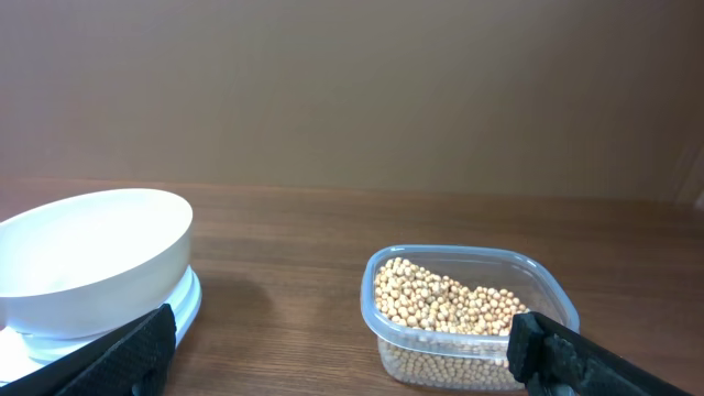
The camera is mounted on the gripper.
If this photo were flipped top-to-bottom, on which side would the white scale at (x=28, y=352) appear, left or right?
a. left
b. right
a

I want a half-size crop that excludes the part of the white bowl at (x=96, y=248). Which half do I discard, right or left?
a. left
b. right
a

